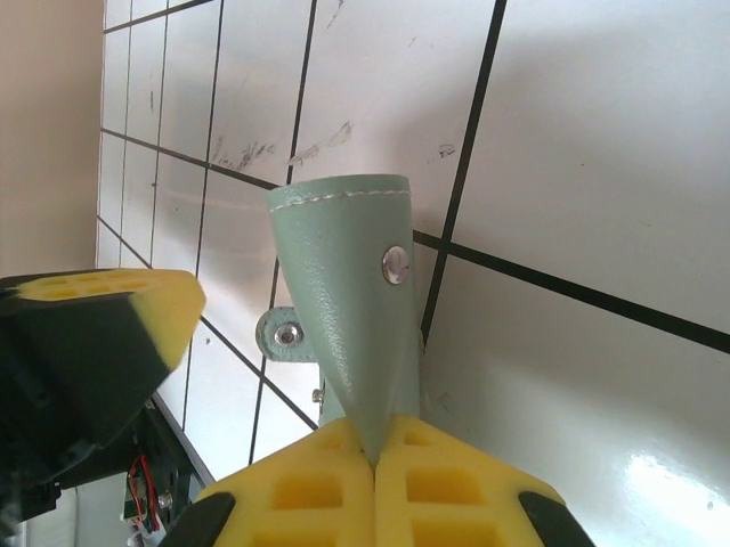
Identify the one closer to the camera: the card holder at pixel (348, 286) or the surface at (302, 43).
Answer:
the card holder at pixel (348, 286)
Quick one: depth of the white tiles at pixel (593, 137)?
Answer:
about 11.2 centimetres
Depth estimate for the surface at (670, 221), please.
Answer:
about 10.0 centimetres
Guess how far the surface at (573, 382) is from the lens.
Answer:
about 11.8 centimetres
